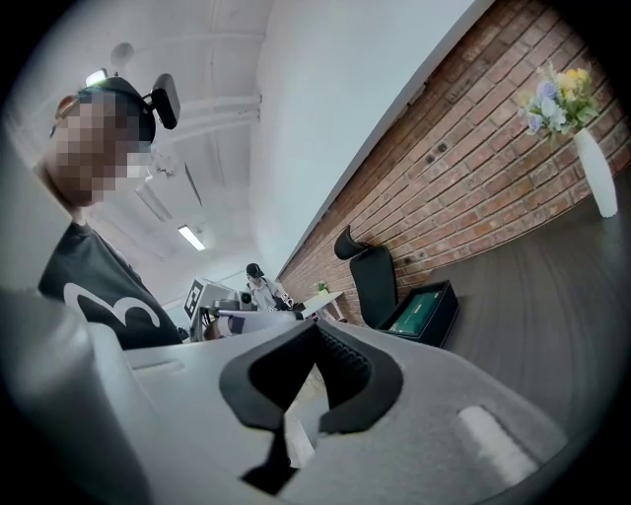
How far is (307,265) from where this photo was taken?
182.9 centimetres

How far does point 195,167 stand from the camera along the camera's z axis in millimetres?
1519

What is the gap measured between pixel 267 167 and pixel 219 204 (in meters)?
1.575

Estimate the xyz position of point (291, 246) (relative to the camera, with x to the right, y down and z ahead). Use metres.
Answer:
(-0.297, -0.041, 1.698)

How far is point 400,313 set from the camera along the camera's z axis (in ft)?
1.143

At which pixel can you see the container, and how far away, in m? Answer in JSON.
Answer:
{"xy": [445, 308], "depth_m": 0.266}

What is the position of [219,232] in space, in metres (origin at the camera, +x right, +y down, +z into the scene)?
(-2.288, -0.407, 3.112)

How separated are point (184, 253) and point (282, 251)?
3249 millimetres

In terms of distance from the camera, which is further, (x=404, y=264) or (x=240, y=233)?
(x=240, y=233)

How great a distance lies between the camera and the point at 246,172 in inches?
80.83

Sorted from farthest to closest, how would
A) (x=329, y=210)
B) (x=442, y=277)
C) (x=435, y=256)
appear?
(x=329, y=210) > (x=435, y=256) > (x=442, y=277)

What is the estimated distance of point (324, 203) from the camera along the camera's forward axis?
941mm

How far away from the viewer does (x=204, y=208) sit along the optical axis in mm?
2256

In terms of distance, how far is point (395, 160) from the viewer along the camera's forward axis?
57.0 centimetres

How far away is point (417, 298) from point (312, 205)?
87.3 cm

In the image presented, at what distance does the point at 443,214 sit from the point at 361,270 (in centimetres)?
55.8

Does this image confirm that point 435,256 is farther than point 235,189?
No

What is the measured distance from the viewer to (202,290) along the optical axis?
0.162 metres
